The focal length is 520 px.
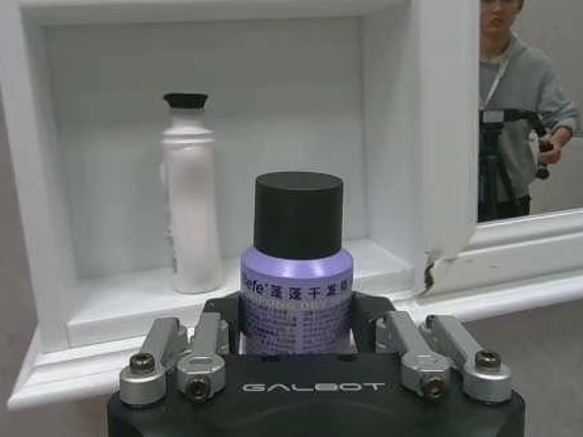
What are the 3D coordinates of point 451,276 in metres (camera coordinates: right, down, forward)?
(0.123, 0.044, 0.404)

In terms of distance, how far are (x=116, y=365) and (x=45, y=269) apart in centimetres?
7.9

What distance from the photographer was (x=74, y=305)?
0.375 metres

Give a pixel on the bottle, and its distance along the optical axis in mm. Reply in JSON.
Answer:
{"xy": [297, 269], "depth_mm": 180}

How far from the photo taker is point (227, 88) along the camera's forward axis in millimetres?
430

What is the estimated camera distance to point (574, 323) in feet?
1.981

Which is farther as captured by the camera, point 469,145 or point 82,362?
point 469,145

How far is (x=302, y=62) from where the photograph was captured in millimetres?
444

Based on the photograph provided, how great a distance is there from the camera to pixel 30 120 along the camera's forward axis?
306 mm

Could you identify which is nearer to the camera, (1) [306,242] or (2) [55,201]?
(1) [306,242]

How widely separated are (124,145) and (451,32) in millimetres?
267

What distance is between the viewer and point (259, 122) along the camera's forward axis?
445mm

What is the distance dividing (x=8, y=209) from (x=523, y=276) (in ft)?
1.387

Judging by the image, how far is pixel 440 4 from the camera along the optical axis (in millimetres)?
351

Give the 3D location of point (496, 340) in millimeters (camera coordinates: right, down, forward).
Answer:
(224, 133, 574)

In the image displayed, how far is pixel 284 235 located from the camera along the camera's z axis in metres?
0.182

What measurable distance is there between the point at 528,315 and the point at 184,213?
0.415 meters

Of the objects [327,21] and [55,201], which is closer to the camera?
[55,201]
